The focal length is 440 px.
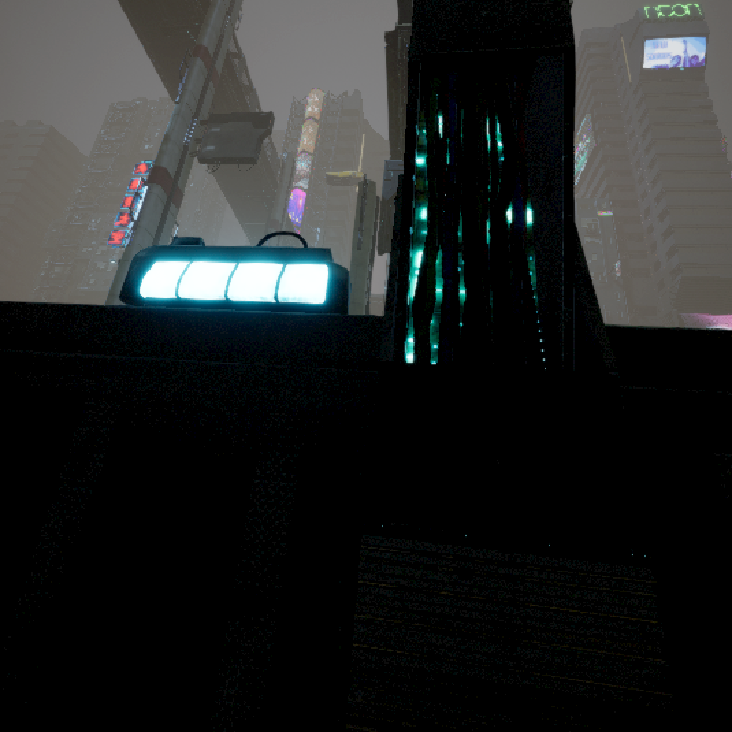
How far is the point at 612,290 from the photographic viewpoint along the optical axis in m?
60.5

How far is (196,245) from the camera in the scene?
2.54 metres

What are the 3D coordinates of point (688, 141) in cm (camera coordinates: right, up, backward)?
(4562, 3192, -6256)

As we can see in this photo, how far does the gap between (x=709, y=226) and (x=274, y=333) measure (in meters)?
73.5

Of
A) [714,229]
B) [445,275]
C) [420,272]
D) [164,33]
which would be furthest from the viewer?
[714,229]

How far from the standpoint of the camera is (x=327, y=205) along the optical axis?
225ft

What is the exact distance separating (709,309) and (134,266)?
70.4m

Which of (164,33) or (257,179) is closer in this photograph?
(164,33)

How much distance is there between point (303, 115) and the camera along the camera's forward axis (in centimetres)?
7619

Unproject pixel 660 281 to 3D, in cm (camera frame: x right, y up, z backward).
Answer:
(3951, 1160, -6046)

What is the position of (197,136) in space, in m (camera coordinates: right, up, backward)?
(-9.50, 12.98, -23.51)

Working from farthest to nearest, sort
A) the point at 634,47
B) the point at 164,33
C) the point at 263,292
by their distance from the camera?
the point at 634,47 > the point at 164,33 > the point at 263,292

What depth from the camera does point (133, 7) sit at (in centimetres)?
2536

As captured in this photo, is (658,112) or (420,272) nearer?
(420,272)

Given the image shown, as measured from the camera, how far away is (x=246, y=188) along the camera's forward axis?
132ft

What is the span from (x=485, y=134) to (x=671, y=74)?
90660 mm

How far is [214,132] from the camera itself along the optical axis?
2294 cm

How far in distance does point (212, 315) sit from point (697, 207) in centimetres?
7488

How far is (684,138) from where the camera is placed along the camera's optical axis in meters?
62.8

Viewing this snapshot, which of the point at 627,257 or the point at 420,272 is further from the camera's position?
the point at 627,257

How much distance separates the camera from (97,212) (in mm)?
75452

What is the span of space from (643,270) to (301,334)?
73.9 metres

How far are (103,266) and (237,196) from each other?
3975 centimetres
